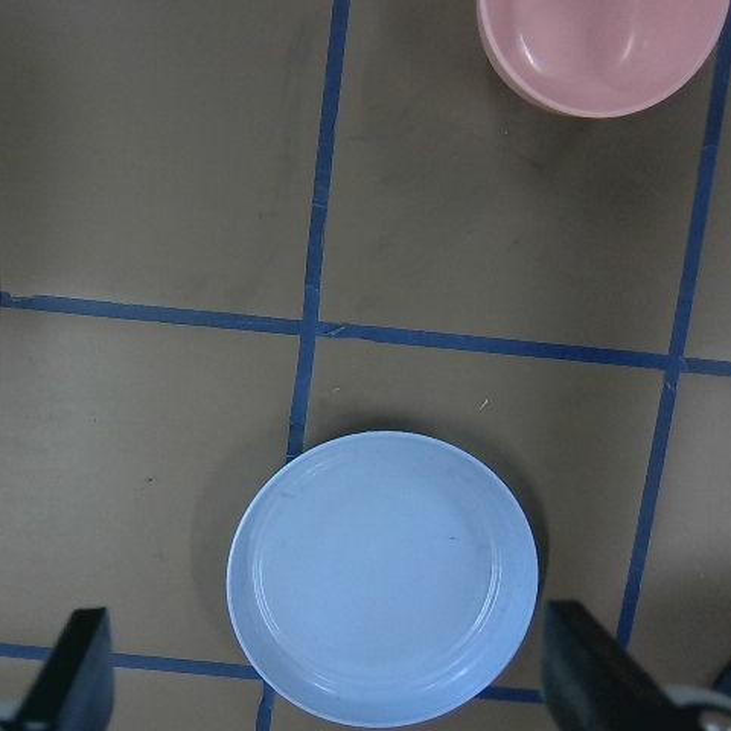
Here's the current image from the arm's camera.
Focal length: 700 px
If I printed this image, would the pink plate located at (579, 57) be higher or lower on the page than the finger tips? higher
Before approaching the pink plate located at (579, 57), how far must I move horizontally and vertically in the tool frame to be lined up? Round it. 18 cm right and 22 cm up
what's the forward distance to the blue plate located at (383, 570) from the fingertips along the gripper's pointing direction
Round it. ~31 cm
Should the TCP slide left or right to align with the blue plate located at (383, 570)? right
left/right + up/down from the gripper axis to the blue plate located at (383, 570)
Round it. 6 cm right and 11 cm down
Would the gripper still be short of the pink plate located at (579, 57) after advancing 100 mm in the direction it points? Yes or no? yes
